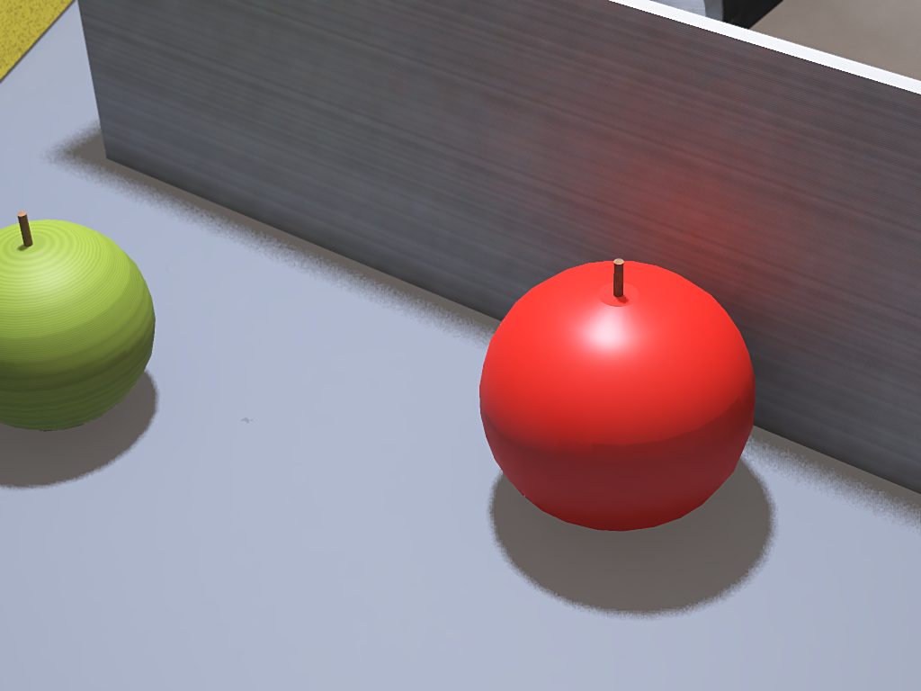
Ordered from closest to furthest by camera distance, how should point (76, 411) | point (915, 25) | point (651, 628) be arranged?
point (651, 628) < point (76, 411) < point (915, 25)

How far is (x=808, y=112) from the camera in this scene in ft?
1.53

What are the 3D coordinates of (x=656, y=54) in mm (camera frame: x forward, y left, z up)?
(486, -50, 75)

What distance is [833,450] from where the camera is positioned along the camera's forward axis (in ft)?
1.71

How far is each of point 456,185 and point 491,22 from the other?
0.06 meters

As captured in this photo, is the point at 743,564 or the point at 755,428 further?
the point at 755,428

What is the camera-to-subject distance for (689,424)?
465 mm

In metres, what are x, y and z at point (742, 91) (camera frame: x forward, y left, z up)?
(0.475, -0.071, 0.064)

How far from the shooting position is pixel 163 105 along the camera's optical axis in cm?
62.4

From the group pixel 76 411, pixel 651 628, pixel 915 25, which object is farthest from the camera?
pixel 915 25

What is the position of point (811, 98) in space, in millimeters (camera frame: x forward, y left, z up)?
(463, -86, 60)

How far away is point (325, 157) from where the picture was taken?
58.8cm

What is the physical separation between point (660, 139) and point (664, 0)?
16.4cm

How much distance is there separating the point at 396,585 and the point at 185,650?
5.7 centimetres

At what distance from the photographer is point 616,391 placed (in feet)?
1.51

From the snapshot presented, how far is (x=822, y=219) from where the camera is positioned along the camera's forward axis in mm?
481

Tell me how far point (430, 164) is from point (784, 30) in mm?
205

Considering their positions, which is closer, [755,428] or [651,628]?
[651,628]

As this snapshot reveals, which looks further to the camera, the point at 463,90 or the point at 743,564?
the point at 463,90

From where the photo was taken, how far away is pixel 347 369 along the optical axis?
0.56 m

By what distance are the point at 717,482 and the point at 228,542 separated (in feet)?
0.43

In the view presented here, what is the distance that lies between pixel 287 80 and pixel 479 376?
11.0 cm

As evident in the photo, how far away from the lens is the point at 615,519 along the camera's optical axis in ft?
1.57
